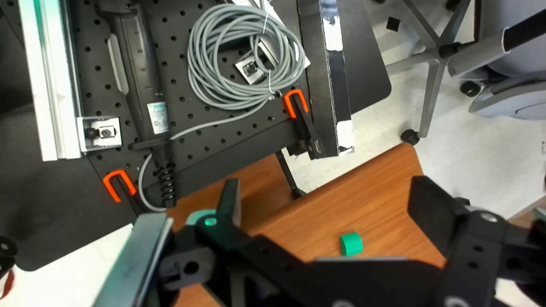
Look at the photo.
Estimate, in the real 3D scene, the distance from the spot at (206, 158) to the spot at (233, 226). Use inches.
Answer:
14.2
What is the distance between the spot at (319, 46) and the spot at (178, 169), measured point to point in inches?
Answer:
11.0
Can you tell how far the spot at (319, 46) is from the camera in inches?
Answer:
18.8
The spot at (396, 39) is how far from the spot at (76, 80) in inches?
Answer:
56.3
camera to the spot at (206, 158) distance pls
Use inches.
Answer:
18.1
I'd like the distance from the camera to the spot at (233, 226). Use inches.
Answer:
4.4
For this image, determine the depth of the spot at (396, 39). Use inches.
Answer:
57.9
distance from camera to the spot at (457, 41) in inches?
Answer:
60.4
